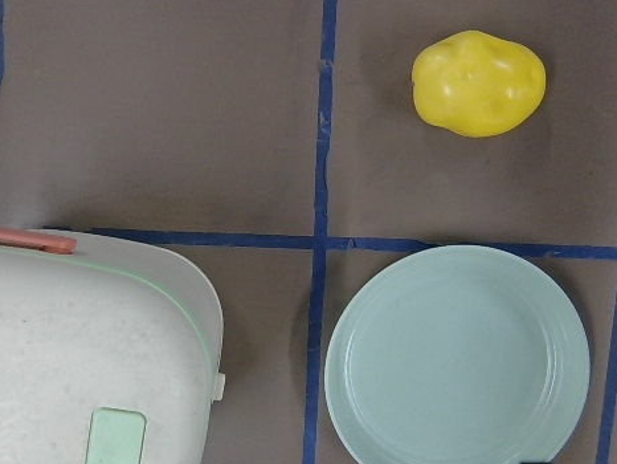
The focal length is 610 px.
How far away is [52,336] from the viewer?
28.6cm

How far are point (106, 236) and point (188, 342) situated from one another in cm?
15.9

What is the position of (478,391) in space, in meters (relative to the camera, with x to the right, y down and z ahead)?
(0.133, 0.125, 0.481)

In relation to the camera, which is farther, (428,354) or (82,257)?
(428,354)

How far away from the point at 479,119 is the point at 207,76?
0.199 m

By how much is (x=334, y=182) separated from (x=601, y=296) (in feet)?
0.748

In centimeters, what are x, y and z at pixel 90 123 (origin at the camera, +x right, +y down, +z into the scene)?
(-16.4, -8.1, 45.7)

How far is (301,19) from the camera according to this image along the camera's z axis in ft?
1.494

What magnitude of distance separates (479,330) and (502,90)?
0.592 ft

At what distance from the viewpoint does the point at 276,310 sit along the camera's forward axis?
0.477 meters

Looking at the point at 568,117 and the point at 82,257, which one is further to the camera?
the point at 568,117

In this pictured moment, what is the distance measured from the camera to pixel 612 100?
0.470 meters

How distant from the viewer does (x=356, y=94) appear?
46.2cm

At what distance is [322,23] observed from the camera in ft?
1.497

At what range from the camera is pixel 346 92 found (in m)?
0.462

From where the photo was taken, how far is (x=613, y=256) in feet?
1.583

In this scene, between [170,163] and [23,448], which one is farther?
[170,163]

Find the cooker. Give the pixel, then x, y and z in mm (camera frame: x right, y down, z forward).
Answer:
(27,403), at (-135, 82, 287)
